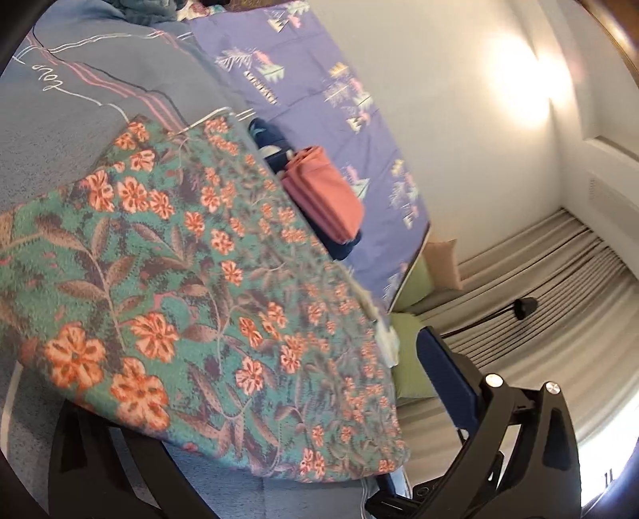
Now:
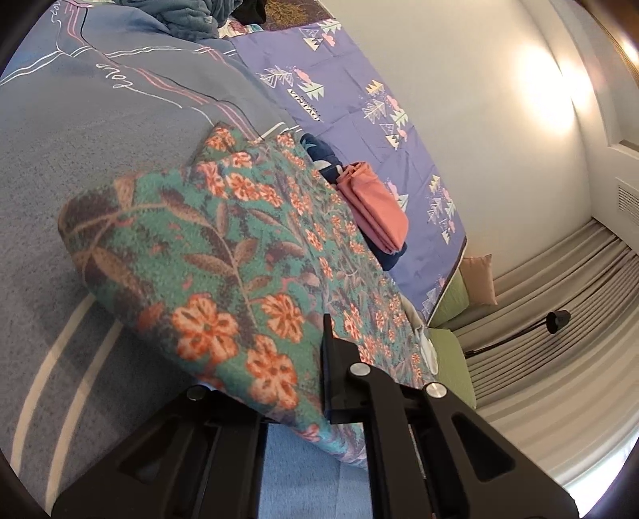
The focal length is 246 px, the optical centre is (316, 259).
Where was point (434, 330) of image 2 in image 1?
[397, 315]
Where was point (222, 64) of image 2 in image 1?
[172, 48]
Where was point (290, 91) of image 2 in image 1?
[246, 73]
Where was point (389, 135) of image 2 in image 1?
[351, 118]
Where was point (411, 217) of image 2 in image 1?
[369, 203]
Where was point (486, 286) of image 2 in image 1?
[451, 271]
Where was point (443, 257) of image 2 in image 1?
[405, 242]
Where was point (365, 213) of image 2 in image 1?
[314, 200]
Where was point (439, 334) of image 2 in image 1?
[402, 319]
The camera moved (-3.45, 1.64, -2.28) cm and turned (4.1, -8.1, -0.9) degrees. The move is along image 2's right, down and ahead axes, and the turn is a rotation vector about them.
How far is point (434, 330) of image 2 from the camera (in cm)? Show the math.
Match in image 1: (397, 315)
Lens distortion: too large to triangulate
Depth ~ 129.1 cm
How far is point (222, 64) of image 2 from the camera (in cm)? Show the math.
Match in image 1: (172, 48)
Lens distortion: too large to triangulate
Depth ~ 36.3 cm
